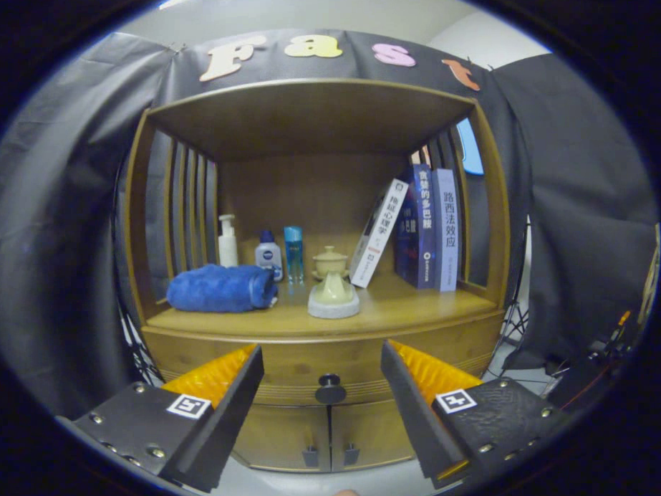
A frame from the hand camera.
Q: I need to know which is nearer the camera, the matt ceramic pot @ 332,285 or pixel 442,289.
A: the matt ceramic pot @ 332,285
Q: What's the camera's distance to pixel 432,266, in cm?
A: 41.9cm
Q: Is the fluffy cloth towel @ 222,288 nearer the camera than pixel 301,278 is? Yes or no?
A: yes
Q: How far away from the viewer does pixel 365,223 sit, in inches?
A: 24.5in
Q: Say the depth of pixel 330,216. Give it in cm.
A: 61.3cm
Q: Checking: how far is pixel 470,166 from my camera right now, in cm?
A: 70.0cm
